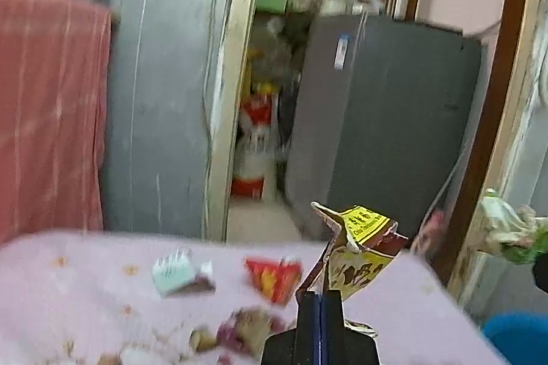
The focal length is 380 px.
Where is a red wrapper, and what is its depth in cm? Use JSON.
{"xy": [273, 277], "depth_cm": 29.3}
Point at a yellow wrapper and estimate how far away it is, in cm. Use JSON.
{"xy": [358, 259], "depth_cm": 14.0}
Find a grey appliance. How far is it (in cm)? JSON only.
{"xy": [377, 118], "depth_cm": 115.3}
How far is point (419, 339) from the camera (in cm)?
27.3
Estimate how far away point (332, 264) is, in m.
0.134
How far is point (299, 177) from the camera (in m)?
1.489
